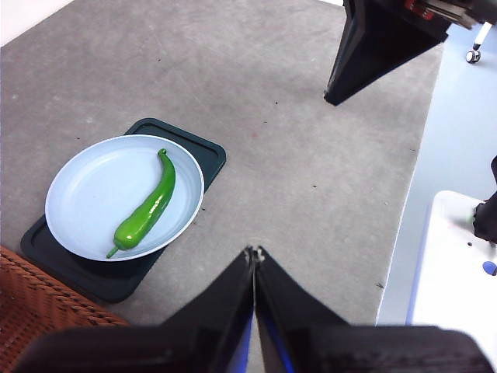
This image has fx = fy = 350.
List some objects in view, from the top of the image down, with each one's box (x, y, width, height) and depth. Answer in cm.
black tray: [21, 118, 205, 185], 42.2 cm
white plate: [45, 134, 159, 127], 50.3 cm
green chili pepper: [106, 148, 70, 110], 44.3 cm
brown wicker basket: [0, 246, 128, 126], 38.7 cm

